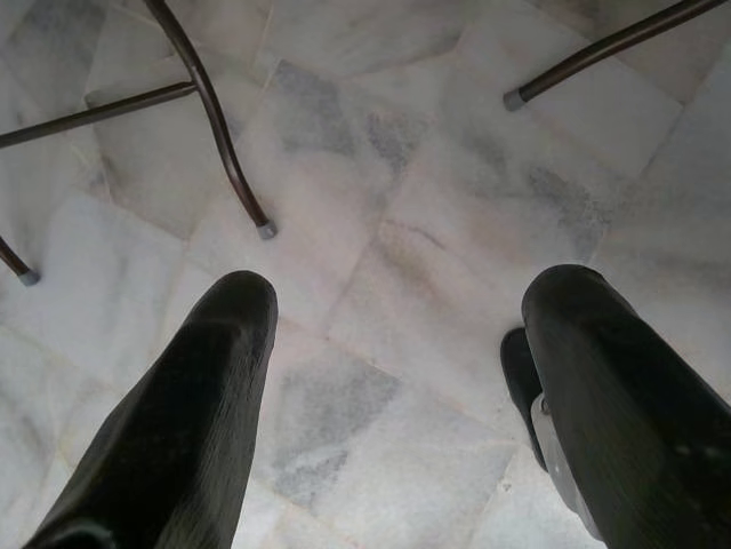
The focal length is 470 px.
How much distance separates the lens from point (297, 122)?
0.675 metres

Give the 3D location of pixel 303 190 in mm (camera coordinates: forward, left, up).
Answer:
(666, 93, 120)

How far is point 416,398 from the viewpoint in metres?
0.620

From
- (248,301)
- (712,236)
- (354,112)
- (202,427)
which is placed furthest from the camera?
(354,112)

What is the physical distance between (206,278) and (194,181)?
5.90 inches

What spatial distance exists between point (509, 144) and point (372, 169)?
0.185 metres

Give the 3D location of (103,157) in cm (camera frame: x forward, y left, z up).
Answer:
(75.9, 43.4, 19.2)

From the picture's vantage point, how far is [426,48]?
640 mm

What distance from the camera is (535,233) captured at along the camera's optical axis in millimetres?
598

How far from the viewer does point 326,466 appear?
0.645 metres

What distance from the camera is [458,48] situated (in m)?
0.631

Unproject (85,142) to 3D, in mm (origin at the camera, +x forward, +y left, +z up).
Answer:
(774, 473, 220)

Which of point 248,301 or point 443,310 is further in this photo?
point 443,310

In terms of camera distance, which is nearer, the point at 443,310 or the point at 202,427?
the point at 202,427

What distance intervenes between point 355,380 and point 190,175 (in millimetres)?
397

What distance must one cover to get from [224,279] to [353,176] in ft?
1.868

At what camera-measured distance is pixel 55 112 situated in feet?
2.613

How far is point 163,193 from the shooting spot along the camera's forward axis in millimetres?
721

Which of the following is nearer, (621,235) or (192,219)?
(621,235)

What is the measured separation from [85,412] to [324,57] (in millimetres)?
666

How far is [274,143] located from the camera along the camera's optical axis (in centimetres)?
68.1

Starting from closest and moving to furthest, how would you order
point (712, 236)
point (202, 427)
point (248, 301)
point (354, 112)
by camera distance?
1. point (202, 427)
2. point (248, 301)
3. point (712, 236)
4. point (354, 112)

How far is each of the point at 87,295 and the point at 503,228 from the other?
25.65 inches
